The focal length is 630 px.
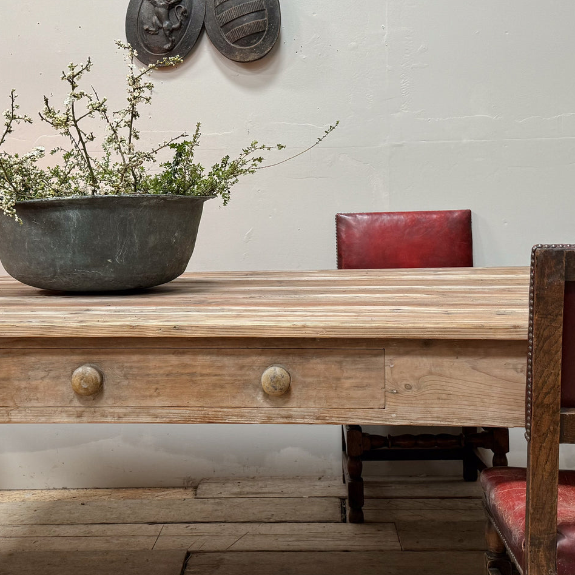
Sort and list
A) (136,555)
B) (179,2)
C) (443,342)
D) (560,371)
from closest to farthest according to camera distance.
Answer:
1. (560,371)
2. (443,342)
3. (136,555)
4. (179,2)

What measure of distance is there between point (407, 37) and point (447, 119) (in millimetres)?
311

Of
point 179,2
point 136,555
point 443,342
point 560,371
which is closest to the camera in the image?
point 560,371

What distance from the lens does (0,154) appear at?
3.66ft

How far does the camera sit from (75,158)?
116cm

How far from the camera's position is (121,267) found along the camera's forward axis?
1133 millimetres

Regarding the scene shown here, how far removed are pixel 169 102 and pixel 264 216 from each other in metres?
0.52

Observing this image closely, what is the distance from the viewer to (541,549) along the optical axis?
784 mm

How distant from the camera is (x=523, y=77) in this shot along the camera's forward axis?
2135 millimetres

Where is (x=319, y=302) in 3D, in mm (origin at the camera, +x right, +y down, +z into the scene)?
(53, 24, 1057)

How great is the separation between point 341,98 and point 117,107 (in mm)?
782

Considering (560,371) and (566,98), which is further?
(566,98)

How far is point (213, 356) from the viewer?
0.90 meters

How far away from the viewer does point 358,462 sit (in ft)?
5.91

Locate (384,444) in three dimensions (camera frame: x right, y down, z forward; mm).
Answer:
(272, 442, 1815)

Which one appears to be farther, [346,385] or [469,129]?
[469,129]

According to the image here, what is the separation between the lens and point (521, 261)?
2.18m

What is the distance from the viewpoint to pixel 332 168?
2.19 m

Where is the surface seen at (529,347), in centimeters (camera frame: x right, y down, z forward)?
(28, 7, 73)

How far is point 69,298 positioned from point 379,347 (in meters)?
0.60

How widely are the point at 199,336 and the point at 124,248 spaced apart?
1.10 feet

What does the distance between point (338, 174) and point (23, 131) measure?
1.12 meters
